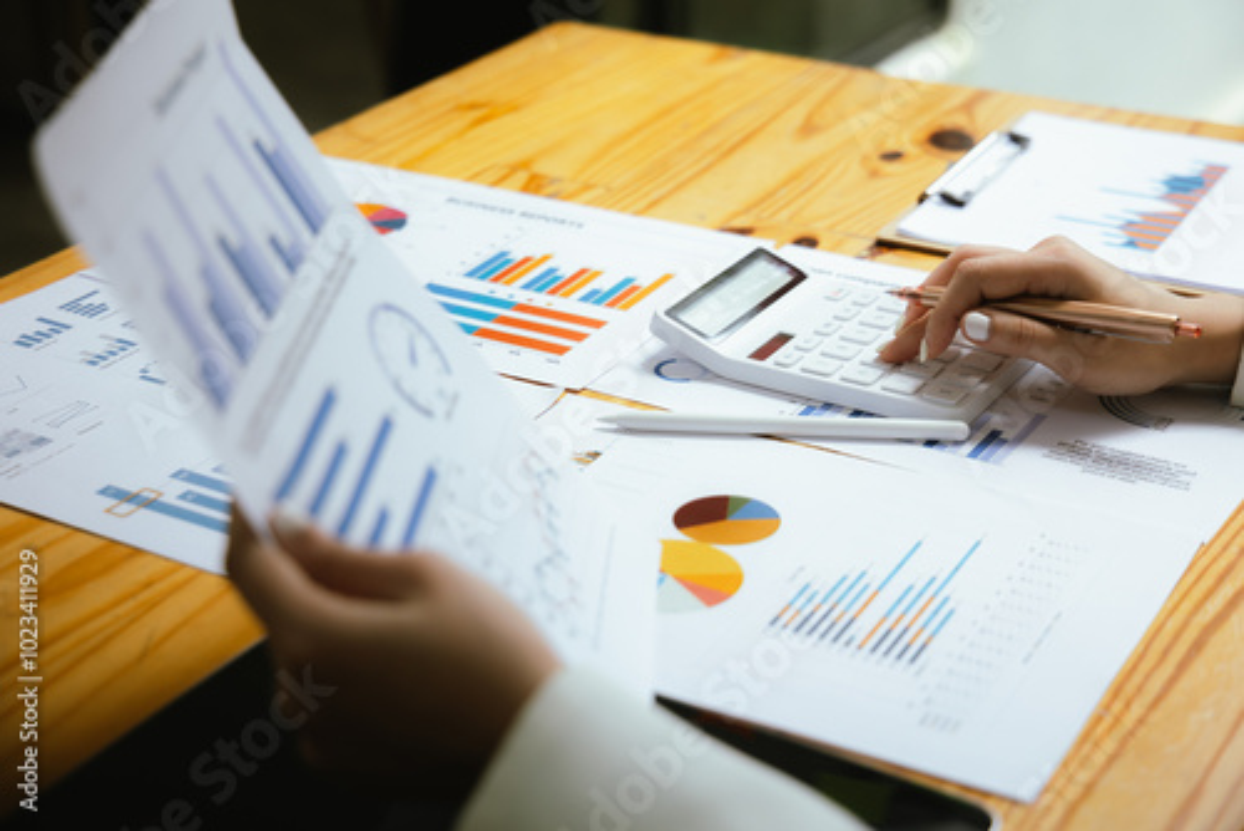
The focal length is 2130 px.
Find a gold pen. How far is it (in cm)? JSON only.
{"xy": [1078, 314], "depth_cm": 94.5}
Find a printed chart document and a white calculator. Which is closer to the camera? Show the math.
Printed chart document: pixel (889, 603), depth ≈ 82.5 cm
White calculator: pixel (827, 344), depth ≈ 98.8 cm
Depths: 82.5 < 98.8
Answer: printed chart document
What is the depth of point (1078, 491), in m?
0.892
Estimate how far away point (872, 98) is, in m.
1.326
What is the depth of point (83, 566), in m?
0.859
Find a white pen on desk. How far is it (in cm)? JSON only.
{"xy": [787, 426], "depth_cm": 93.5}
